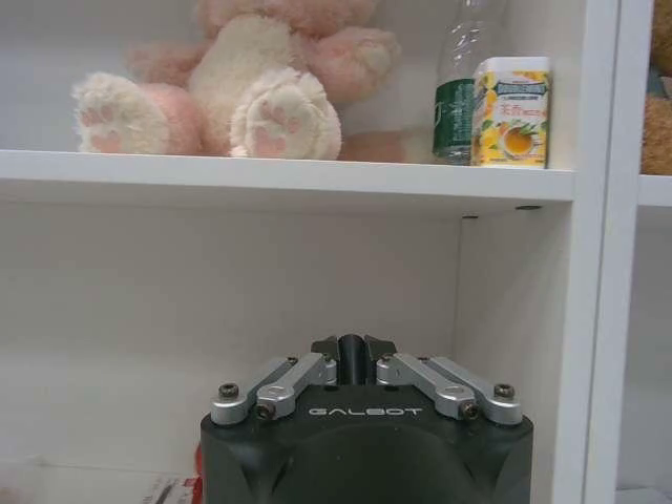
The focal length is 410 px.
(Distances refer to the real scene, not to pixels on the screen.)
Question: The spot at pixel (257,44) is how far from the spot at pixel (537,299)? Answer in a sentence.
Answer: I get 304 mm.

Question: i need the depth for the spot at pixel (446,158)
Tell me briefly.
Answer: Roughly 344 mm.

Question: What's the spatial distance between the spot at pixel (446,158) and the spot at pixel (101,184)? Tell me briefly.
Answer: Straight line: 261 mm.

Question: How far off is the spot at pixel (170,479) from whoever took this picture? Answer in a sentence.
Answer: The depth is 456 mm.

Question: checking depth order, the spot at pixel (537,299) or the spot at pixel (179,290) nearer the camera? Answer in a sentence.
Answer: The spot at pixel (537,299) sits closer.

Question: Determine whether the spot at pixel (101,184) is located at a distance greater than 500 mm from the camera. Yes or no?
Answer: no

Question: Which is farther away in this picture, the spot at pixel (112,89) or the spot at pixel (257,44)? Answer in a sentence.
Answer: That would be the spot at pixel (257,44).

